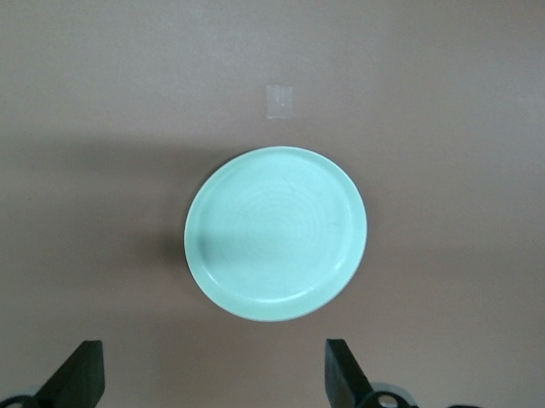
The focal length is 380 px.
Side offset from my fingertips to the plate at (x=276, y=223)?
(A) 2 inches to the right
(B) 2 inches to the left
(A)
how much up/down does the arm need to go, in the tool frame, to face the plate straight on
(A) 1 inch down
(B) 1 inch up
(B)
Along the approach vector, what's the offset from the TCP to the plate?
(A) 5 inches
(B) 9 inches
(B)
